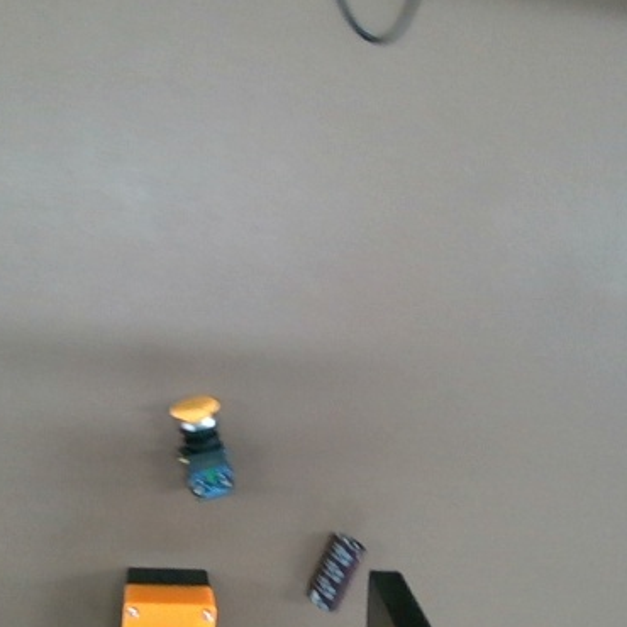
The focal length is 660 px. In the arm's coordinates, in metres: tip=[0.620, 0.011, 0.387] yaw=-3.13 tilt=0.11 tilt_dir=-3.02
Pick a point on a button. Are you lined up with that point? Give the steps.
Button: pixel (202, 443)
Spot straight below the gripper: (154, 373)
Gap right in the picture ≈ 0.036 m
Gap up in the picture ≈ -0.055 m
Picture right, in the arm's axes = (cos(yaw), sin(yaw)) = (cos(-3.13), sin(-3.13)) = (-1.000, -0.012)
Picture up, in the arm's axes = (-sin(yaw), cos(yaw)) = (0.012, -1.000)
Move = gap right × picture right + gap up × picture up = 0.036 × (-1.000, -0.012) + (-0.055) × (0.012, -1.000) = (-0.037, 0.055) m
Goal = tip + move = (0.620, 0.011) + (-0.037, 0.055) = (0.583, 0.066) m
Distance to move = √((-0.037)² + 0.055²) = 0.066 m
Lined up (within 0.02 m)? 0.066 ≥ 0.02, so no
